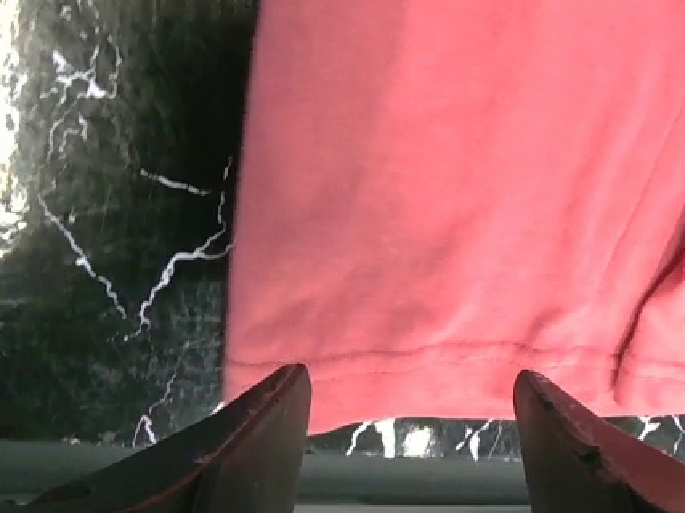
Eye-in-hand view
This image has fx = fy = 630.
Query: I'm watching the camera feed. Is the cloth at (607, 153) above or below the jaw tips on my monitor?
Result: In the photo, the cloth at (607, 153) is above the jaw tips.
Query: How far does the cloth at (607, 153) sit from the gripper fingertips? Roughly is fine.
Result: About 9 cm straight-line.
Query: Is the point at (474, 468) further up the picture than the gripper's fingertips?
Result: No.
